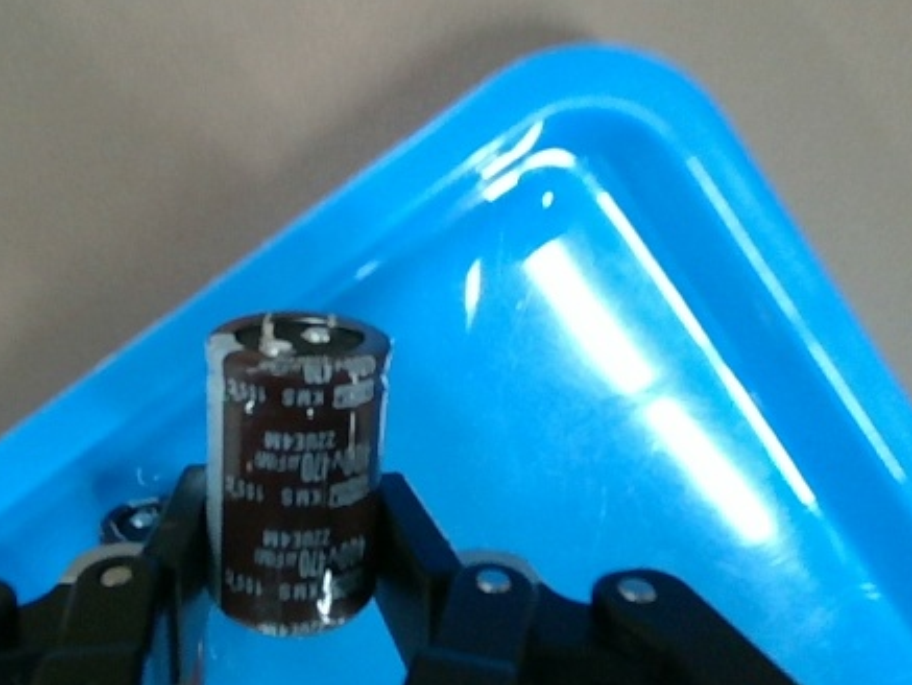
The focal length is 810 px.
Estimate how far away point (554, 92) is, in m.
0.17
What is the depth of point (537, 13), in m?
0.20
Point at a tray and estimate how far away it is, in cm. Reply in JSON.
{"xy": [677, 351], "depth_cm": 21.1}
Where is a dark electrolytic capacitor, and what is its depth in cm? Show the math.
Pixel: (297, 479)
Edge pixels: (299, 312), (299, 633)
Size in pixels = 633 - 312 = 321 px
Physical size: about 5.2 cm
Depth = focal length * physical size / size in pixels = 810 * 5.2 / 321 = 13.1 cm
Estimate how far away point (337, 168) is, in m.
0.21
